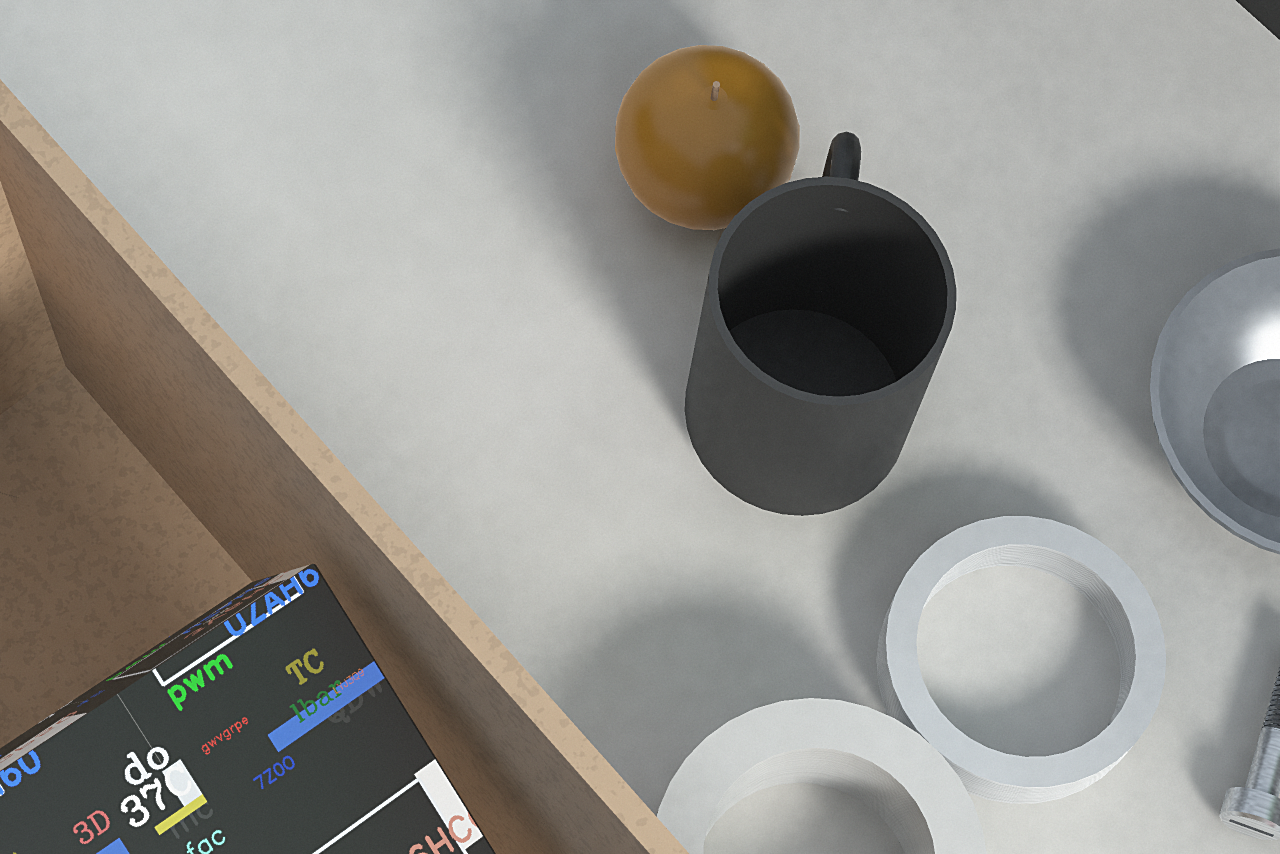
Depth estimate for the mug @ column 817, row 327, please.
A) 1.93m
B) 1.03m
B

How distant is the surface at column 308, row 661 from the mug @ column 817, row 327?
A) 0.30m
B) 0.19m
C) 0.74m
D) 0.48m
A

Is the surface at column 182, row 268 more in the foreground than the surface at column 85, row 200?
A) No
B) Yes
A

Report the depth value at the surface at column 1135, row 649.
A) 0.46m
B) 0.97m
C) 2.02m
B

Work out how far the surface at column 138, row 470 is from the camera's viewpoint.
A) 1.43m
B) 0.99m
B

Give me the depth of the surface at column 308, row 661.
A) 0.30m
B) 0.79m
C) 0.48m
B

